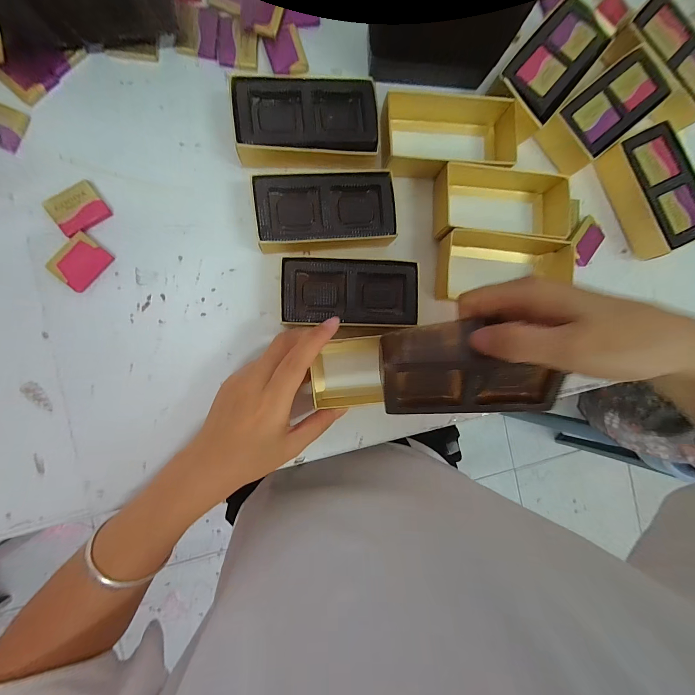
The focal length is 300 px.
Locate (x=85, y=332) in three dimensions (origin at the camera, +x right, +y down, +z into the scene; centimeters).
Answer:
(-21.6, -1.2, 25.1)

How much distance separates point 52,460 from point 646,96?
61.8 cm

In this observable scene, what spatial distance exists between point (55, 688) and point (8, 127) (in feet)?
1.30

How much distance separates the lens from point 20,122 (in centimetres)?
24.3

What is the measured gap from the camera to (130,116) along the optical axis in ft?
0.84

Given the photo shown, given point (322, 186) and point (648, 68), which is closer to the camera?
point (322, 186)

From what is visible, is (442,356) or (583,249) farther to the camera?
(583,249)

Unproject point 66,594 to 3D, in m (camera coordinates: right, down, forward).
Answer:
(-0.201, 0.176, 0.217)

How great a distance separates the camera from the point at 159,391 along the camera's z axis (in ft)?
0.85

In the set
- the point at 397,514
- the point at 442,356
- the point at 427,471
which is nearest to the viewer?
the point at 442,356

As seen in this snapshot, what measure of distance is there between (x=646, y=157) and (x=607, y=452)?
1.01 meters

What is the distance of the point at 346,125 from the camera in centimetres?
25.2

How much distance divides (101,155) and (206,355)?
0.19 m

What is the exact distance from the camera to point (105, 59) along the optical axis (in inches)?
9.95

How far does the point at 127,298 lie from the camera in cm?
25.5

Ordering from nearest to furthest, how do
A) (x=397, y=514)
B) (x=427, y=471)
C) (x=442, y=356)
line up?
(x=442, y=356) < (x=397, y=514) < (x=427, y=471)

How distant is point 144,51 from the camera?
0.26 meters

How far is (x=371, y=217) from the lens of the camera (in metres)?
0.26

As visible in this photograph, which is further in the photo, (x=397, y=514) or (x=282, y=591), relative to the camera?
(x=397, y=514)

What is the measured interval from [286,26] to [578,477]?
142.6cm

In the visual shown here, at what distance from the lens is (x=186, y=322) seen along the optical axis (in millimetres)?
262

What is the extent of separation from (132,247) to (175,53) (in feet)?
0.56

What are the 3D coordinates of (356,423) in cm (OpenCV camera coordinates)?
(0.8, 7.0, 28.1)
